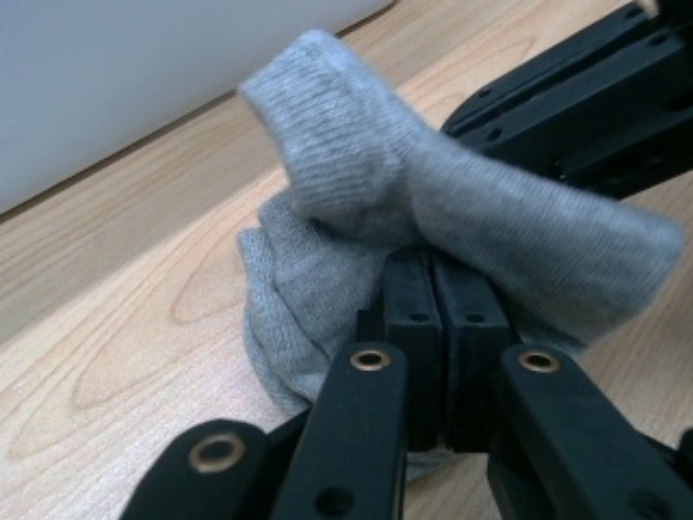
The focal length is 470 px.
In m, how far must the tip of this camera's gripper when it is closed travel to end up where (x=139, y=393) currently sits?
0.073

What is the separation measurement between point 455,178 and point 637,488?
0.152 feet

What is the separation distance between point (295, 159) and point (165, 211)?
0.294ft

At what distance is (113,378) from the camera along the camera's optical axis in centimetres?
12.2

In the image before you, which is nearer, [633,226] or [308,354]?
[633,226]

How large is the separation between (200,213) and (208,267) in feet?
0.072

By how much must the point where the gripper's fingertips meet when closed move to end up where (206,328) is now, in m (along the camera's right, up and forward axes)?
(-0.055, -0.010, 0.014)

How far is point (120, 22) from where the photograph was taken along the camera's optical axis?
14.1cm

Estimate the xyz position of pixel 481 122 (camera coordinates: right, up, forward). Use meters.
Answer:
(0.026, 0.026, 0.087)

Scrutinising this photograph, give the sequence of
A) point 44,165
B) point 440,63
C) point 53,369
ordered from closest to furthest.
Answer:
point 53,369
point 44,165
point 440,63

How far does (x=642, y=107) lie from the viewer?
6.7cm

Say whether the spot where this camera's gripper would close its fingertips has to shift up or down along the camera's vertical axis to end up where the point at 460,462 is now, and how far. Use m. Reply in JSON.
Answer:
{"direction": "down", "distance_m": 0.035}

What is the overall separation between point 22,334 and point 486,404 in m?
0.126

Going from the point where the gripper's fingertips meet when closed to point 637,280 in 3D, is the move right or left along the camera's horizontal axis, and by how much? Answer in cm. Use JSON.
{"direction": "right", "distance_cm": 2.3}

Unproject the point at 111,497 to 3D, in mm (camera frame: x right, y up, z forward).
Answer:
(-51, -52, 105)

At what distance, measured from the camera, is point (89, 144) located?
15.8 centimetres

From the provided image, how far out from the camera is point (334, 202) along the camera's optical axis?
0.079 meters

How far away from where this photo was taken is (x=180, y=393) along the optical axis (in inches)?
4.62

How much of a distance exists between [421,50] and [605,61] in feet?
0.432

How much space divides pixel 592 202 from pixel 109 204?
0.475 ft

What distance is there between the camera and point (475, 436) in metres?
0.068

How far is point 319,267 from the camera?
0.275 ft

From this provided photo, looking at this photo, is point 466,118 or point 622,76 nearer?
point 622,76

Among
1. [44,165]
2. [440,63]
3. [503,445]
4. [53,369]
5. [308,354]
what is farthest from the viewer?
[440,63]

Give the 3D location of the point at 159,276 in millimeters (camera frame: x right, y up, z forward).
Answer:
(-53, -5, 139)

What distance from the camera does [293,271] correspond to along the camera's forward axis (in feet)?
0.278

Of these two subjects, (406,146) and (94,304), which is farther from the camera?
(94,304)
